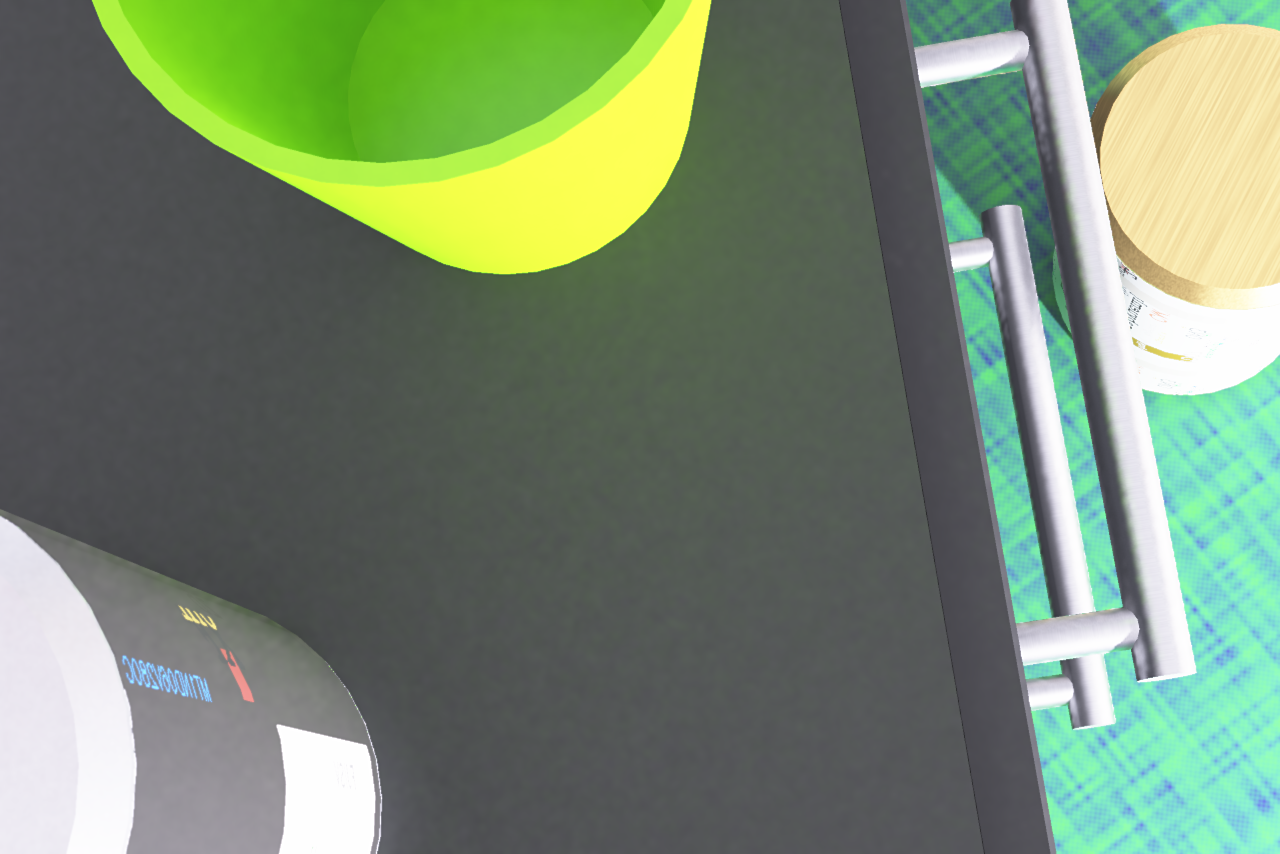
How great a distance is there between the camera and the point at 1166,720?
632 mm

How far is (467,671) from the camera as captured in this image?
0.342 m

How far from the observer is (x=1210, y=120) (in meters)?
0.552

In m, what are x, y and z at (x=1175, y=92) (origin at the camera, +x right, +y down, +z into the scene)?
(0.133, -0.083, 0.554)

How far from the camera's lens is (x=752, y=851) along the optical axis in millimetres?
332

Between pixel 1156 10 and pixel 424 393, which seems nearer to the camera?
pixel 424 393

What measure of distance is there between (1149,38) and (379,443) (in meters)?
0.394

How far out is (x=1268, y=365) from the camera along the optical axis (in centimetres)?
64.8

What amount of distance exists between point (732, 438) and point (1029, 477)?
237 millimetres

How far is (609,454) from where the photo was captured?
0.346m

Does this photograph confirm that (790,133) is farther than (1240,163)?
No

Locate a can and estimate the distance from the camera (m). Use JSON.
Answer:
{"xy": [1195, 205], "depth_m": 0.548}

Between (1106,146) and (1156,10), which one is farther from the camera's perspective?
(1156,10)

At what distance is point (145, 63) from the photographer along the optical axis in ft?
0.895

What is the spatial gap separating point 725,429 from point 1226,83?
10.29 inches

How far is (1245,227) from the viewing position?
1.790ft

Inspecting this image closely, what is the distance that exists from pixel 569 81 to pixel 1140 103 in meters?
0.243

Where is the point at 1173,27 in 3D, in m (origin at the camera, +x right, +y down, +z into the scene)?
(0.161, -0.120, 0.671)
